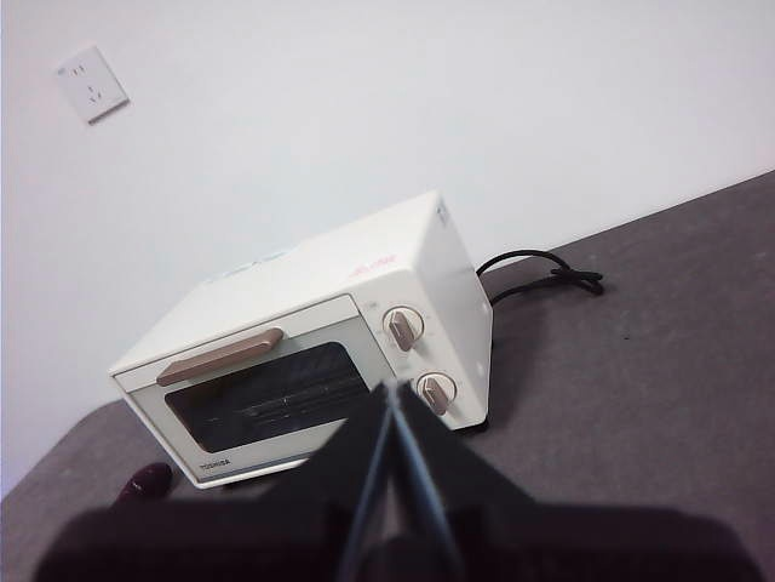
[request] how far do the fingers have to go forward to get to the oven located at column 321, row 357
Report lengths in centimetres.
[reply] 35.1
[request] Sideways distance, fingertips to the oven located at column 321, row 357 (centimetres)?
[reply] left 7.2
